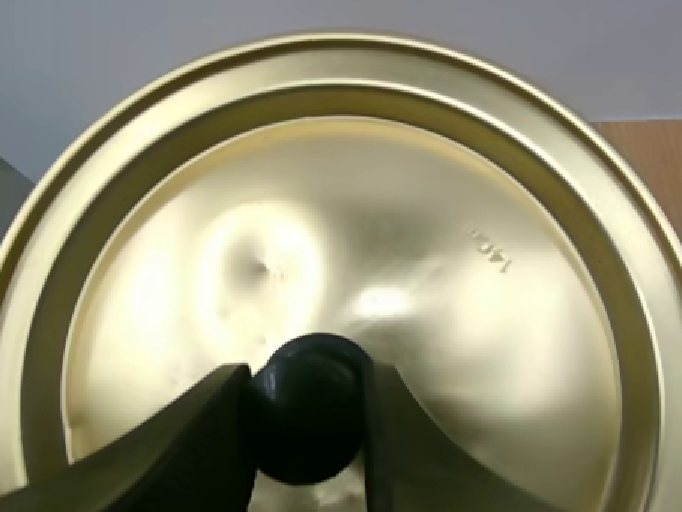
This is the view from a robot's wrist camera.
Question: How far from the knob near [308, 407] is the lid near [481, 287]?
Answer: Roughly 5.4 centimetres.

Question: how much farther is the surface at [649, 101] compared to the surface at [272, 204]
Answer: The gap is 16.9 centimetres.

Question: Not the pixel distance, the real one: how far is the surface at [8, 308] from the surface at [488, 236]?
Answer: The distance is about 12.2 centimetres.

Question: What's the camera depth reading for the knob near [308, 407]?
Answer: Maybe 11.7 centimetres.

Question: In this picture, how far from the camera is the surface at [394, 44]?
Answer: Its depth is about 14.6 centimetres.

Question: Distance from the surface at [394, 44] to the surface at [274, 165]?
Answer: 4.4 centimetres

Question: So how far away from us is the lid near [481, 287] in this picture?
Answer: The depth is 14.4 centimetres.

Question: From the camera, how far is the surface at [274, 165]?
Answer: I'd estimate 15.5 centimetres.

